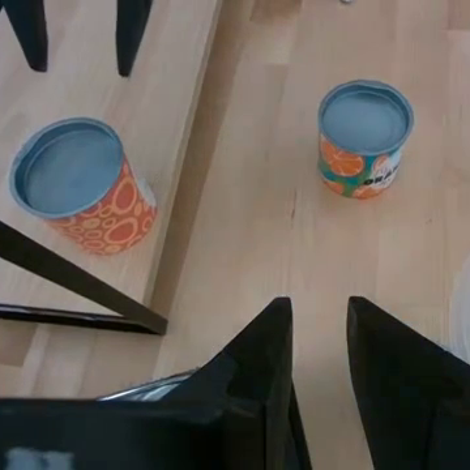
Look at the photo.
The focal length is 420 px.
Give an estimate of the overall length of the tomato can located at <366, 115>. No need to be exact. Tell me briefly.

around 83 mm

Judging from the image, how far is the orange-sided can located at <78, 187> from the tomato can located at <366, 115>? No need to be exact. Answer in a sentence.

My estimate is 191 mm.

Could you tell me the width of the tomato can located at <366, 115>? No need to be exact. Tell me briefly.

Close to 57 mm.

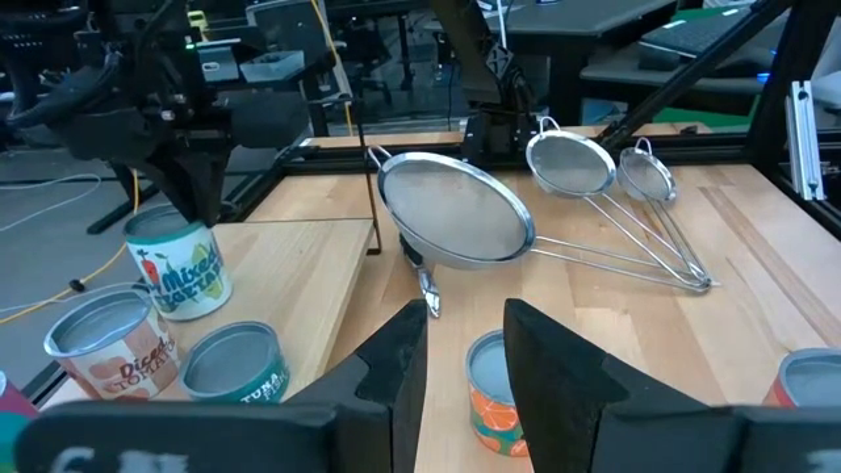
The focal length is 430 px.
Give an estimate of the overall length of the can located at <174, 247>. No need to be exact. Tell me briefly.

around 100 mm

Judging from the image, how far is the sieve located at <460, 216> from the can located at <174, 247>? No need to be exact. Answer in a sentence.

My estimate is 284 mm.

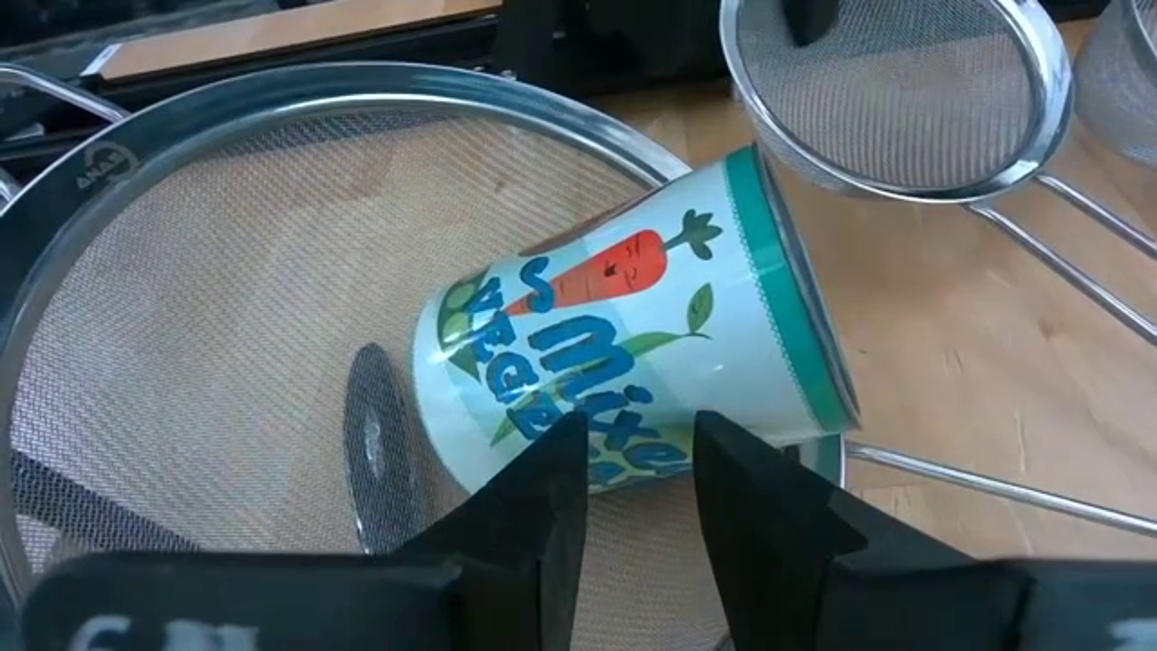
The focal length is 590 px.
Give an estimate of the overall length of the gripped can. No need to be exact. Tell me briefly.

around 85 mm

Judging from the image, how far is the sieve located at <913, 109> from the gripped can located at <648, 322>? No need to be exact. Answer in a sentence.

My estimate is 148 mm.

